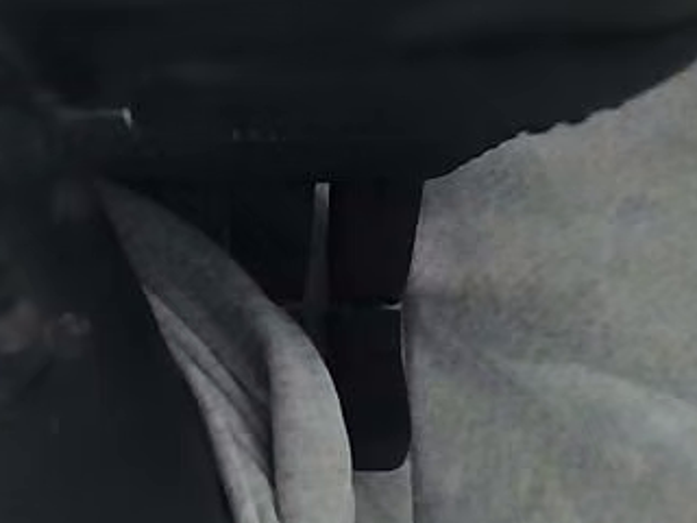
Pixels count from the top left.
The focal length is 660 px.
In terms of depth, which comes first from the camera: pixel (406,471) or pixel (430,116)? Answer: pixel (430,116)
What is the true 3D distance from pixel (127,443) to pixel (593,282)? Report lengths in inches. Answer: 3.2
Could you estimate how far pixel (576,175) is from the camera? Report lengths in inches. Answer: 4.4
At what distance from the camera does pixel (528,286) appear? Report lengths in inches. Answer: 4.5
